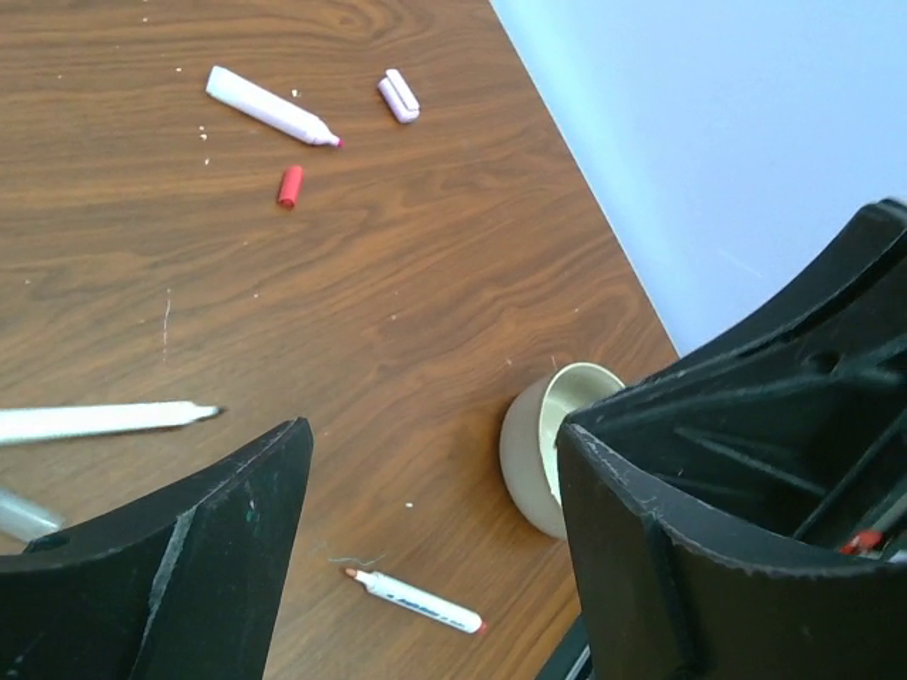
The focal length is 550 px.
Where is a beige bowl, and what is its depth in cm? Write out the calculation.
Pixel: (533, 418)
Opposite edges: (522, 512), (579, 362)
Span in pixels = sqrt((579 - 522)**2 + (512 - 362)**2) = 160 px
Actual span ~ 12.8 cm
Distance = focal length * actual span / span in pixels = 550 * 12.8 / 160 = 44.0 cm
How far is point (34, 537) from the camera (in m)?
0.250
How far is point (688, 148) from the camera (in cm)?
65.6
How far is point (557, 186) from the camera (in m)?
0.635
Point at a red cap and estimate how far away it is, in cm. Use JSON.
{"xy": [291, 184], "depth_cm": 39.5}
